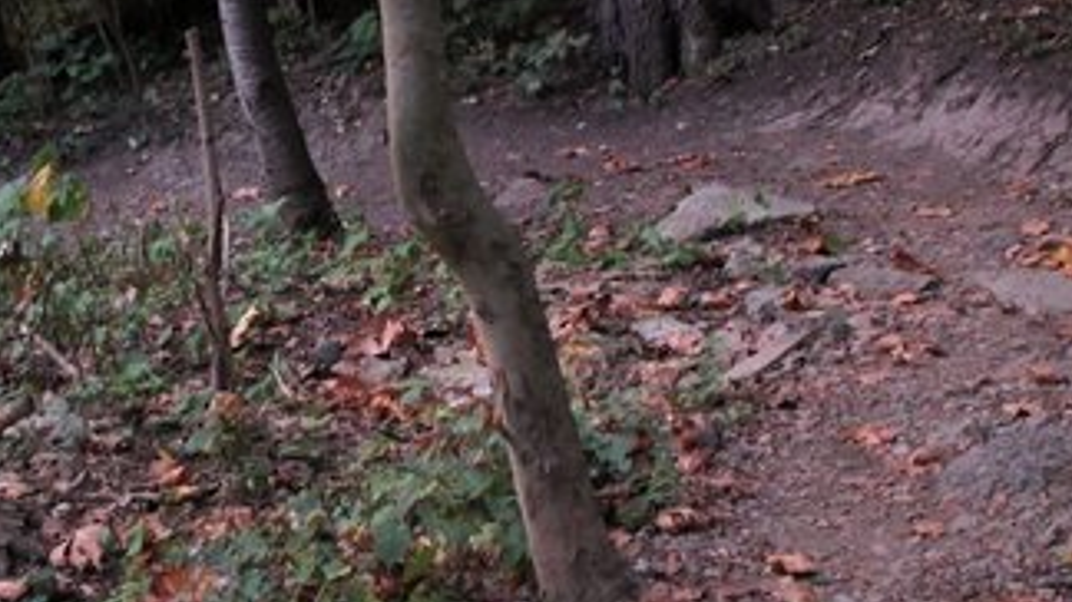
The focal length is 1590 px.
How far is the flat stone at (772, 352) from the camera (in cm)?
543.8
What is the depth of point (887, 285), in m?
5.875
